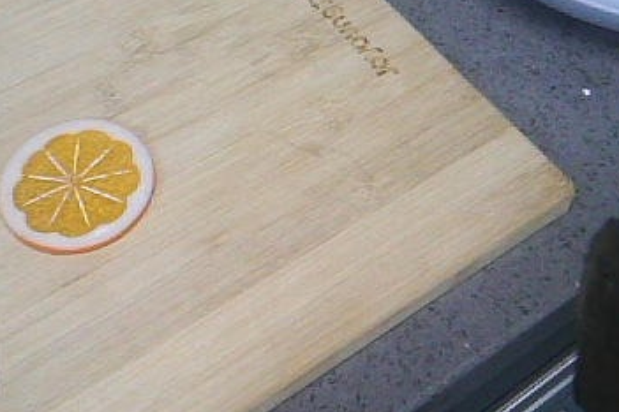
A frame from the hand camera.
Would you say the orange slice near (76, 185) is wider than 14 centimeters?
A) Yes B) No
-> B
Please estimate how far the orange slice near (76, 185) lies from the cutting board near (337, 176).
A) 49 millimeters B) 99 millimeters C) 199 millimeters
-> B
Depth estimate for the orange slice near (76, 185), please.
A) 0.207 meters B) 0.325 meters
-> B
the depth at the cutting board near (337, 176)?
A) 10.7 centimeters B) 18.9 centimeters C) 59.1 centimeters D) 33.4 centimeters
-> D
